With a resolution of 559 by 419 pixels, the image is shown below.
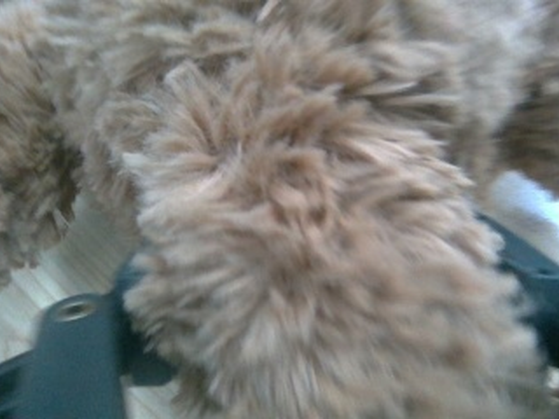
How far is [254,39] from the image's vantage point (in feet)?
0.220

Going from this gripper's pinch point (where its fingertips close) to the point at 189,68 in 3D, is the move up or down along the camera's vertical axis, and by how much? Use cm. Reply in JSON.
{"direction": "up", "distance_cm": 3.2}

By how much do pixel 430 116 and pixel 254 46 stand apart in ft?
0.114

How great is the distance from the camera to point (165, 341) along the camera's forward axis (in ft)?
0.220

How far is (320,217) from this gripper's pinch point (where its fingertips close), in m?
0.050

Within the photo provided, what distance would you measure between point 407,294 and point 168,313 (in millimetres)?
40

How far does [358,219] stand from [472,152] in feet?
0.106

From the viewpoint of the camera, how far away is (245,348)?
62mm

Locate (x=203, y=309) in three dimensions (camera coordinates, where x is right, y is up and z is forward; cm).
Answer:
(-1.3, -1.7, 6.4)

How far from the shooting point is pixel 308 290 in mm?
61

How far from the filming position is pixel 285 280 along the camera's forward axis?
0.062 metres

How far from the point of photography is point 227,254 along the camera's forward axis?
63 millimetres

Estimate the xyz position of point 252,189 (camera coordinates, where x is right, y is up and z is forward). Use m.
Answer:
(-0.004, 0.003, 0.064)

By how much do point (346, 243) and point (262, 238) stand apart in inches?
0.54

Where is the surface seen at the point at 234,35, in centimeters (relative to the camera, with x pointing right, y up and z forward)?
(-0.8, 3.1, 6.8)

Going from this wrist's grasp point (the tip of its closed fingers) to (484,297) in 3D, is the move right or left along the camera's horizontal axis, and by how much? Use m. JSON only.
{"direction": "right", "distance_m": 0.022}

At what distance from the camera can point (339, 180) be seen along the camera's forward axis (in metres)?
0.064

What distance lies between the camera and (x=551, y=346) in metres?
0.065

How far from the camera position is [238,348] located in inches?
2.44

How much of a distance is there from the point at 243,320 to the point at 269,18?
2.06 inches

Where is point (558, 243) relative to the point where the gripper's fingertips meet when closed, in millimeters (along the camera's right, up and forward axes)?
(103, -8, 40)
